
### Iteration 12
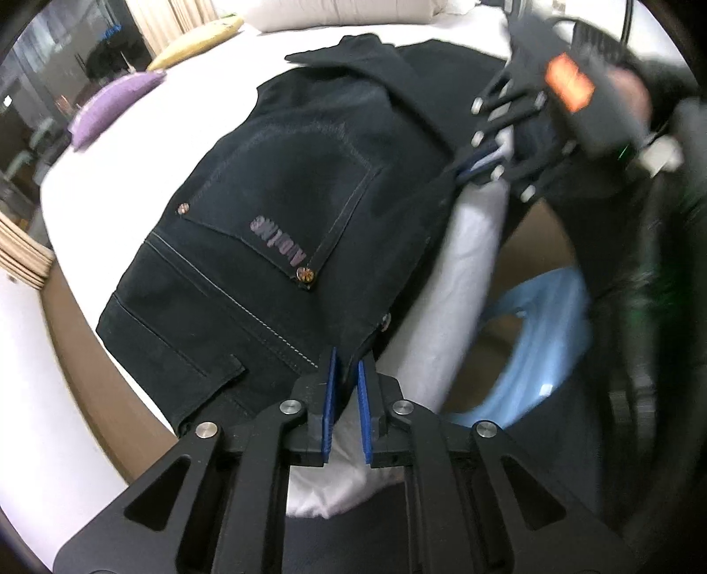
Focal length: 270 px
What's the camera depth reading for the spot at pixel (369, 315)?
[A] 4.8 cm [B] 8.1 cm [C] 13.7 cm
[C]

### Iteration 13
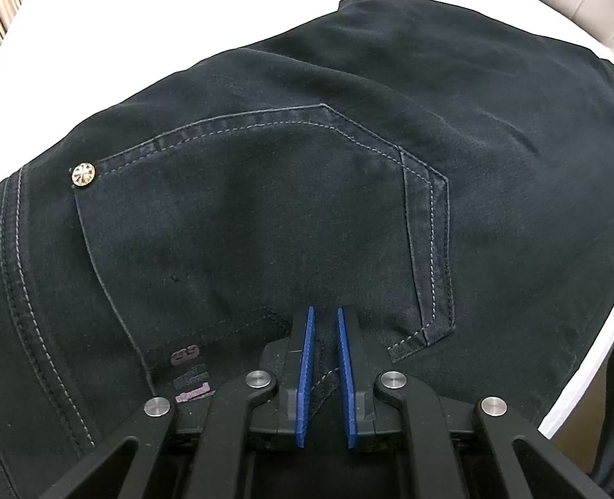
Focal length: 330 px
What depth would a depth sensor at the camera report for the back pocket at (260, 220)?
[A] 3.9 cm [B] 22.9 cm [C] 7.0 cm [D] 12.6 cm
[D]
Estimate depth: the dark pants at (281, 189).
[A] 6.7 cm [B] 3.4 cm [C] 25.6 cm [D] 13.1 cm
[D]
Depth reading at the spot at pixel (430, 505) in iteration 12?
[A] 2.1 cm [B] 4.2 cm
[B]
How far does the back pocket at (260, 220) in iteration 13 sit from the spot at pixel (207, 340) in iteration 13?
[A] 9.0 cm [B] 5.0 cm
[B]

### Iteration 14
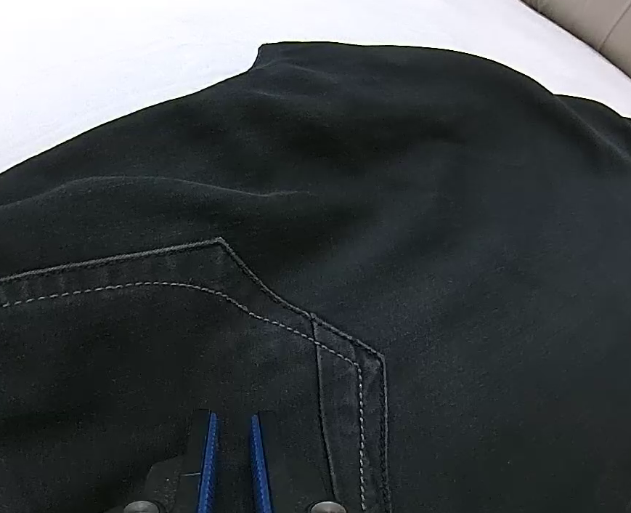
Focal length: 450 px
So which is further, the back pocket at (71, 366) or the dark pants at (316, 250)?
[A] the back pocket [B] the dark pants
[B]
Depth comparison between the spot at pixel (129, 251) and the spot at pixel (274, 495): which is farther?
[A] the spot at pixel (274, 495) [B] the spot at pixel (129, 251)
[B]
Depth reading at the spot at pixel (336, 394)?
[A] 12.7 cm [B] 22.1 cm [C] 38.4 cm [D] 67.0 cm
[A]
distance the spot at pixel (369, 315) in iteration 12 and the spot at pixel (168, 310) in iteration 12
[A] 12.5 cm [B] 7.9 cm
[A]
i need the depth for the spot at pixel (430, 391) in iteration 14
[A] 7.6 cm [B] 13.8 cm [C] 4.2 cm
[B]

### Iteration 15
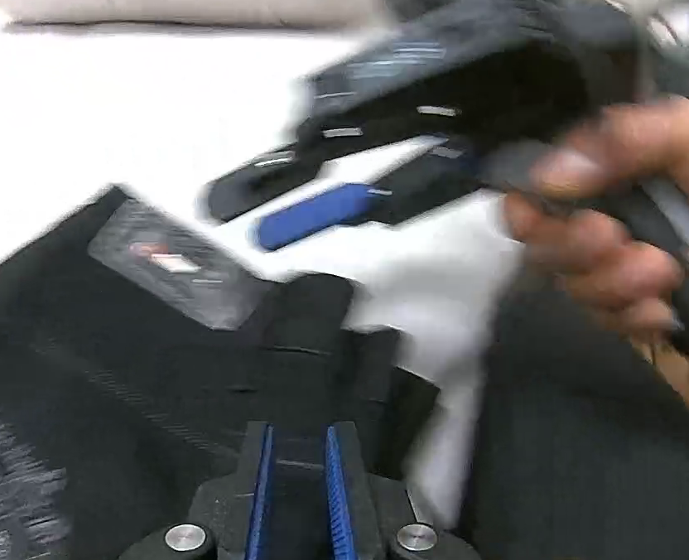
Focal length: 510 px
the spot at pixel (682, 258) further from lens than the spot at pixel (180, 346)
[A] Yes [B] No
[B]

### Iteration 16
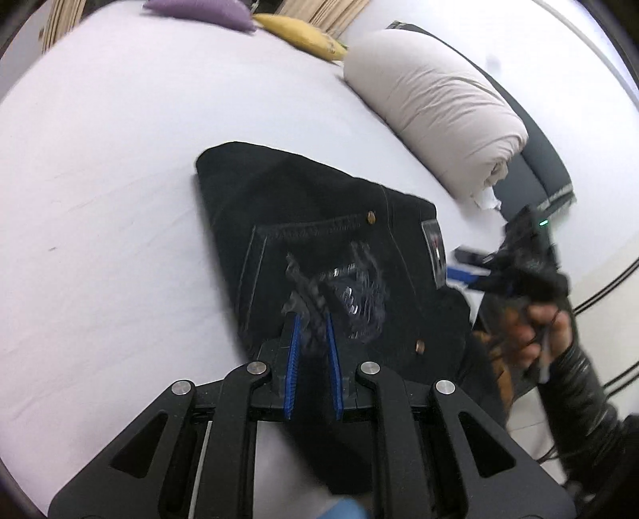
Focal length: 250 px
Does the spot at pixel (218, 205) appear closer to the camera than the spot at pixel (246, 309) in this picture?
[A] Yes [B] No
[B]
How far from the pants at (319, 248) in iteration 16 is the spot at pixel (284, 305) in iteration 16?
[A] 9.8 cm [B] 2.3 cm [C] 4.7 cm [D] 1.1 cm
[C]

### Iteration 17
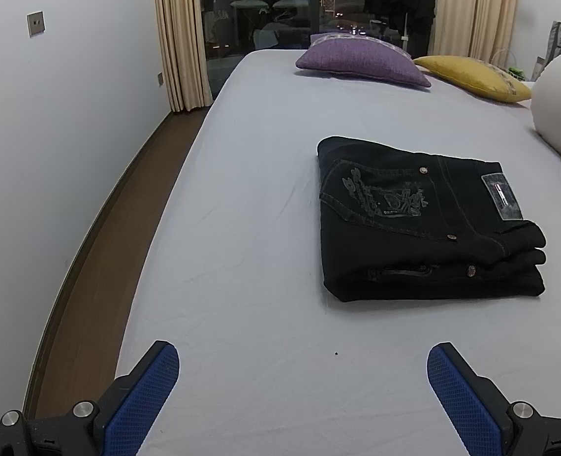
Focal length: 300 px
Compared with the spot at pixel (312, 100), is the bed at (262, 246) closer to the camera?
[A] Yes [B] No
[A]
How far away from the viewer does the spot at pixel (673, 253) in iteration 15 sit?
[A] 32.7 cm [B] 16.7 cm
[B]
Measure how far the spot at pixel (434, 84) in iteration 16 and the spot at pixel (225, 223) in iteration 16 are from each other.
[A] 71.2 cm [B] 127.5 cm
[A]
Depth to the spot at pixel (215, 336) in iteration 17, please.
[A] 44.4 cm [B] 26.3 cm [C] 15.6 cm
[B]
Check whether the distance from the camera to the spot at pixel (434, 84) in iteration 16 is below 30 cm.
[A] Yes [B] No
[B]
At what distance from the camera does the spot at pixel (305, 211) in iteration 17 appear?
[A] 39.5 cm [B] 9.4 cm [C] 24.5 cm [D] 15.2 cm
[A]
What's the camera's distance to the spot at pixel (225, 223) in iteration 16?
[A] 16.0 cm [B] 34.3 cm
[A]
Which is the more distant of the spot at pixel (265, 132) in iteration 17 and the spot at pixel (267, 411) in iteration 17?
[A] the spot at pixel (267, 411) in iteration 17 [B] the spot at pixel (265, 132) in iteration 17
[B]
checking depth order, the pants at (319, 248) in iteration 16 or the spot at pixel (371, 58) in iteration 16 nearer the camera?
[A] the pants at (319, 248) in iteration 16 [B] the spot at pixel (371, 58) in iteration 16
[A]
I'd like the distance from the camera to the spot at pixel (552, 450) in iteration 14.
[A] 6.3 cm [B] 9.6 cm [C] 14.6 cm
[C]
